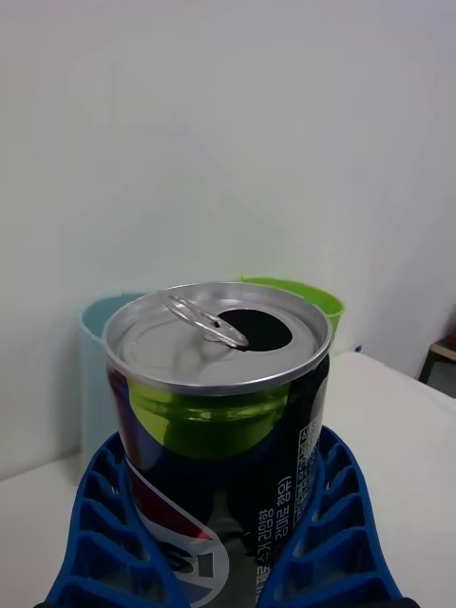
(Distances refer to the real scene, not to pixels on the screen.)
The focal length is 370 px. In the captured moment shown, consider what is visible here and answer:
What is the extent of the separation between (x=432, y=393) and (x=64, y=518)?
2.453ft

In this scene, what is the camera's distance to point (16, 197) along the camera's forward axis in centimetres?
34.0

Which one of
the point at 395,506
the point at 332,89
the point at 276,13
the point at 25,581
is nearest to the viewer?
the point at 25,581

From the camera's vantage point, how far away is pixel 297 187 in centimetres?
58.4

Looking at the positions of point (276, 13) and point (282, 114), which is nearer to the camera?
point (276, 13)

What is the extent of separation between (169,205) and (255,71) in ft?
0.639

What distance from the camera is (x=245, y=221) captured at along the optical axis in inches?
21.29

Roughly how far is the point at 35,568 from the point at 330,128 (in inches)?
26.38

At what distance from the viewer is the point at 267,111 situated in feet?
1.601

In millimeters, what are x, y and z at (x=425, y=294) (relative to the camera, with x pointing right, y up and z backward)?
(612, 34, -1144)

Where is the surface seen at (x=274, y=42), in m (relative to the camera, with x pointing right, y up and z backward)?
(0.058, 0.323, -0.452)

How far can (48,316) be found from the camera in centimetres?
40.5

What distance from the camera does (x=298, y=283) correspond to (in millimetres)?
625

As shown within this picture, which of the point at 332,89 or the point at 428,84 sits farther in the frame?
the point at 428,84

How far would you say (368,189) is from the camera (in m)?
0.713

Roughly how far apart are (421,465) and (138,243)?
1.773ft

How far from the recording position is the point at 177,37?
376 millimetres
